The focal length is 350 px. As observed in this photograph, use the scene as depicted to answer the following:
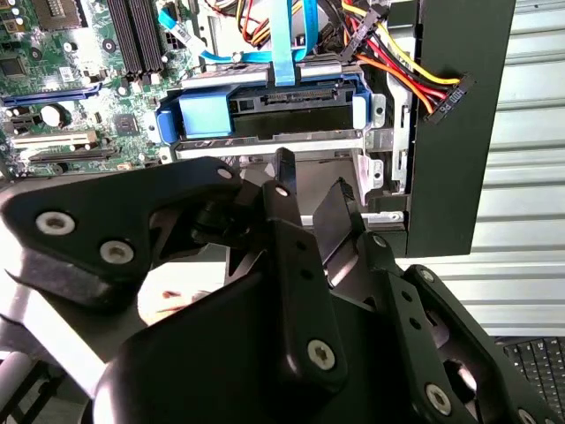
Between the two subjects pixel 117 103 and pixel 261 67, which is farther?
pixel 117 103

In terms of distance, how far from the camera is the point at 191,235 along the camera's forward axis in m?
0.103

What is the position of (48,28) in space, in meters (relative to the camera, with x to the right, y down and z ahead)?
(-0.206, -0.160, 0.306)

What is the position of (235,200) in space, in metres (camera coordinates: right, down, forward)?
(-0.014, -0.003, 0.107)

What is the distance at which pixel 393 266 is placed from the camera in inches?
4.63

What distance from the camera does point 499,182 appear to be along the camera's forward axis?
0.353 metres

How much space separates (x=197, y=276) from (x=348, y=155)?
24.9cm

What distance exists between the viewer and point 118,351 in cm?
5.9

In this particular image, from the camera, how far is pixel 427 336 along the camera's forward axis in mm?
84

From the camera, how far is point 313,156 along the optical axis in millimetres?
353

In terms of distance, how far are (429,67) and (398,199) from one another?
67 mm

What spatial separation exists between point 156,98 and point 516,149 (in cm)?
34.8

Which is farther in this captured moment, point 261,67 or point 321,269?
point 261,67

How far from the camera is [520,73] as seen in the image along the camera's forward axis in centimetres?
30.2

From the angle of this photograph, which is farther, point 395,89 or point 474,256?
point 474,256

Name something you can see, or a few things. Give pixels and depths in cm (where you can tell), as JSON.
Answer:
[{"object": "disk", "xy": [266, 119], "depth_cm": 19.1}, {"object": "flat blue cable", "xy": [282, 49]}]

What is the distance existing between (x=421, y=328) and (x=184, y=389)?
0.059 m

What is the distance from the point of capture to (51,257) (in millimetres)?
61
